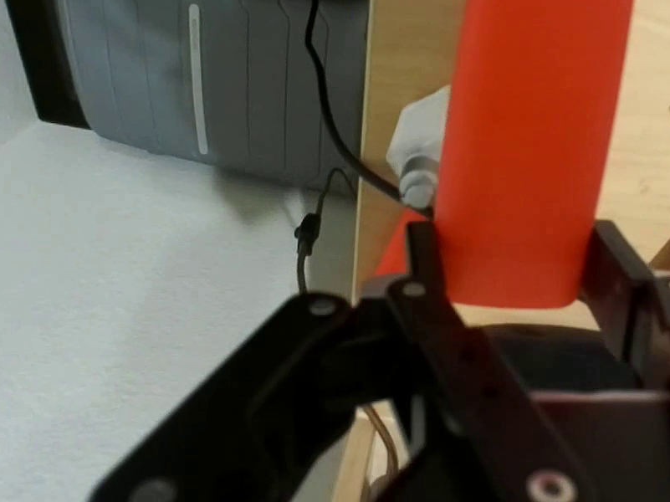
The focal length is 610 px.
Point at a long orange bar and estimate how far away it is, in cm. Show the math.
Position in the image: (535, 100)
Edges: (452, 86), (615, 111)
Apparent span = sqrt((615 - 452)**2 + (111 - 86)**2) = 165 px
Actual span ~ 4.1 cm
Distance from the camera = focal length * actual span / apparent span = 610 * 4.1 / 165 = 15.2 cm
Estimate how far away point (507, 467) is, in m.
0.072
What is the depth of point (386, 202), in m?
0.346
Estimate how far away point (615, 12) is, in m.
0.147
